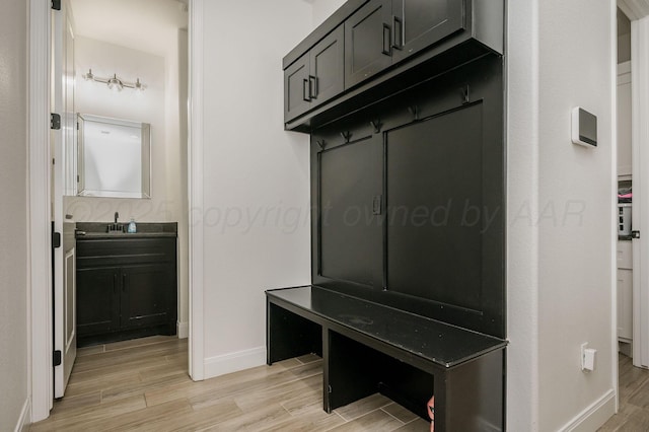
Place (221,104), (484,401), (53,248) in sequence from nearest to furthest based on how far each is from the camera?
(484,401)
(53,248)
(221,104)

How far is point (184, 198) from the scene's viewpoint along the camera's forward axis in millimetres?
3254

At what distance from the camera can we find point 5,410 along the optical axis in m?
1.37

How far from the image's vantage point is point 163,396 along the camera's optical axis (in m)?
2.08

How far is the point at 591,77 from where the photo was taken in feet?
5.59

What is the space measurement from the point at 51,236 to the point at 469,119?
7.75 feet

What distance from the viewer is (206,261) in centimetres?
236

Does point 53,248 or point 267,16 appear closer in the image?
point 53,248

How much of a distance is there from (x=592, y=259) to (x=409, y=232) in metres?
0.90

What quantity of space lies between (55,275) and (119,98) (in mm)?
2398

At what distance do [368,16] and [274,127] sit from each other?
111 cm

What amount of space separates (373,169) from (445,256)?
75 centimetres

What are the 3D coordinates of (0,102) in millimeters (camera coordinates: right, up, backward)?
(-1299, 453, -1366)

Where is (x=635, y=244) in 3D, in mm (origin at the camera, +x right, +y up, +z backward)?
(2285, -213, -2506)

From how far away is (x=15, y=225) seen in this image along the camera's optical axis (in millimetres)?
1601

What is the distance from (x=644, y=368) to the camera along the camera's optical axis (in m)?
2.44

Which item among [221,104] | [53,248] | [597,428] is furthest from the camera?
[221,104]

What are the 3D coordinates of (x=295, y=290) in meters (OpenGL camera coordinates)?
(-0.22, -0.57, -2.61)

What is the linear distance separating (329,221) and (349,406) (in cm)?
125

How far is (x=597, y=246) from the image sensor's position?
1748 mm

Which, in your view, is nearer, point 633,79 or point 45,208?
point 45,208

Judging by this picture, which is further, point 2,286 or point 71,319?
point 71,319

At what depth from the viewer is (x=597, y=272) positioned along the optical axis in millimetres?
1744
